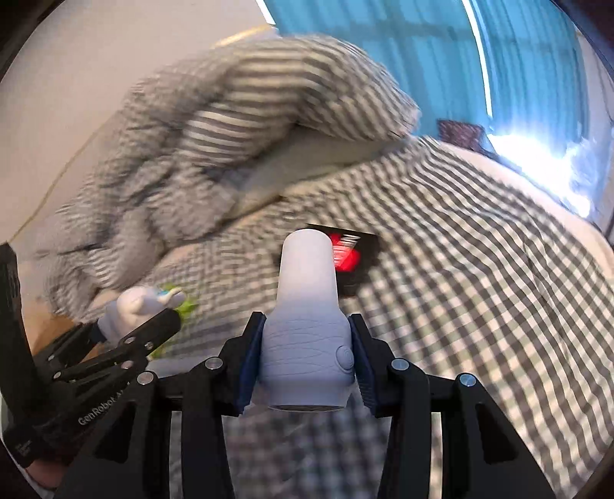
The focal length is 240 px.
**The point at x=398, y=235 is how far from the camera?
(A) 48.0 centimeters
(B) 28.5 centimeters**
B

**The point at x=182, y=178 is how far from the camera?
(A) 41.8 centimeters
(B) 62.2 centimeters**
A

**The point at x=437, y=396 is how far from the camera?
(A) 6.1 centimeters
(B) 9.0 centimeters
(C) 13.2 centimeters
(D) 4.2 centimeters**
A

**The point at x=347, y=122 is how far from the camera?
(A) 18.0 centimeters
(B) 11.0 centimeters
(C) 6.7 centimeters
(D) 29.4 centimeters**
D

